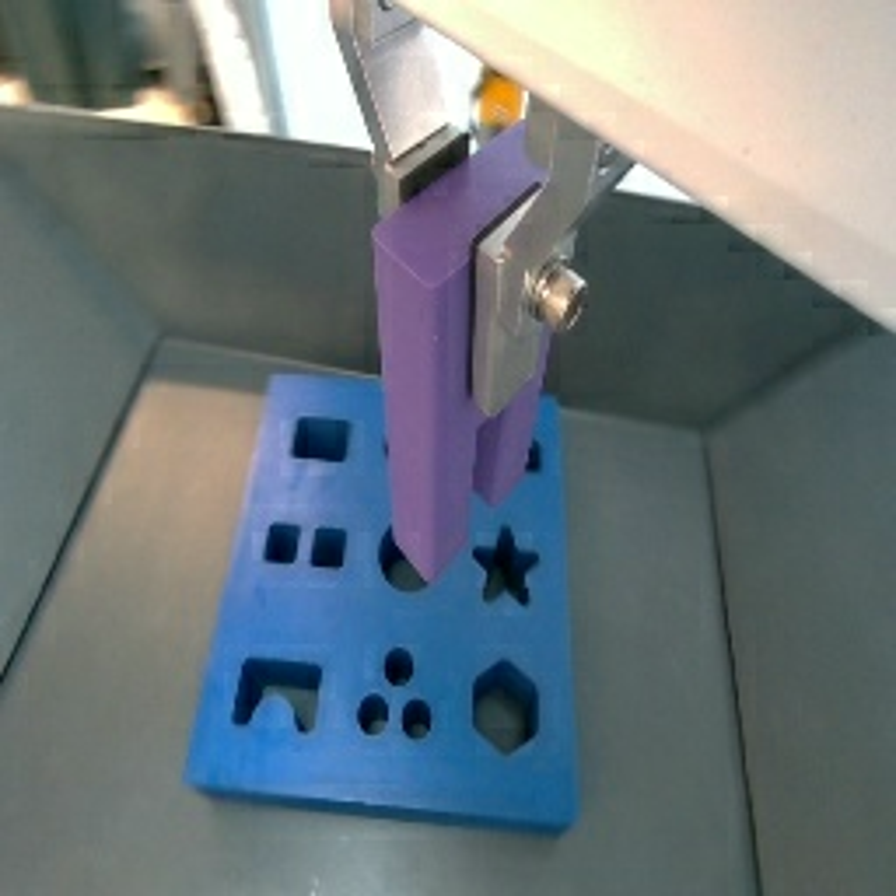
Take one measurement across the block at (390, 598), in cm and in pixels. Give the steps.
True size ~ 22.4 cm
Opposite edges: (228, 581), (566, 618)
Size in pixels = sqrt((566 - 228)**2 + (618 - 581)**2) = 340 px
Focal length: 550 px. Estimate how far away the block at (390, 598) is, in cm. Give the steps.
Depth = focal length * true size / size in pixels = 550 * 22.4 / 340 = 36.2 cm
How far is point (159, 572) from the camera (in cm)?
41.8
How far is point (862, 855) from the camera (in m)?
0.301
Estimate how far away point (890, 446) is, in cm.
35.4
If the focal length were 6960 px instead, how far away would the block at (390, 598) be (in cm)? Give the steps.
Depth = focal length * true size / size in pixels = 6960 * 22.4 / 340 = 458.5 cm
